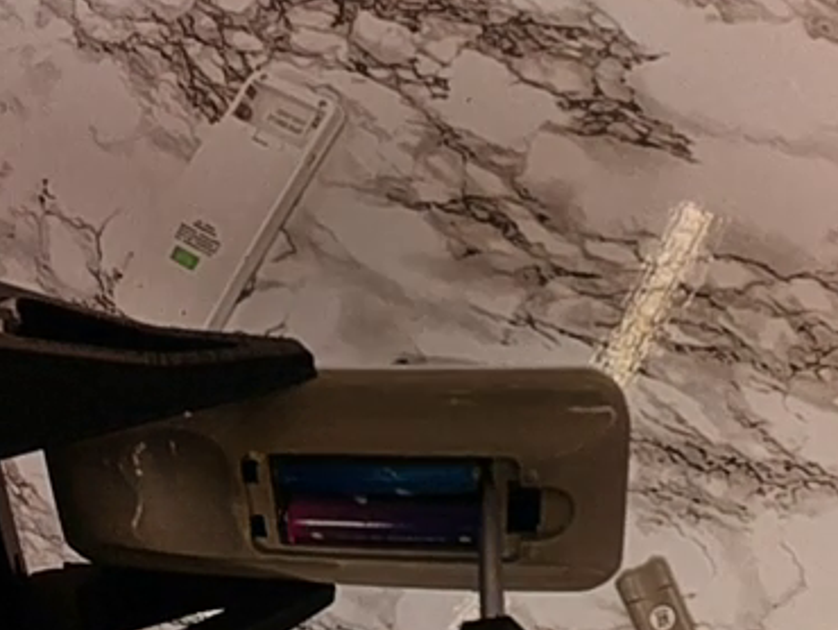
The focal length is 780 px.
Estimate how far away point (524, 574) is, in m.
0.158
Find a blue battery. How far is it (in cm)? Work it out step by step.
Pixel: (343, 477)
Opposite edges: (272, 475), (478, 480)
Size in pixels = sqrt((478 - 272)^2 + (480 - 475)^2) = 206 px
Physical size ≈ 4.2 cm
Depth = focal length * physical size / size in pixels = 780 * 4.2 / 206 = 15.9 cm
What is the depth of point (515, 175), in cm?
35.5
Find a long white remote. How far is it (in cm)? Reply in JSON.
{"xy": [211, 232], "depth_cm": 34.7}
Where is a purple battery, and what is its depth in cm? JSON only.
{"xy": [318, 522], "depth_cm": 15.5}
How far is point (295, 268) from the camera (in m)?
0.359
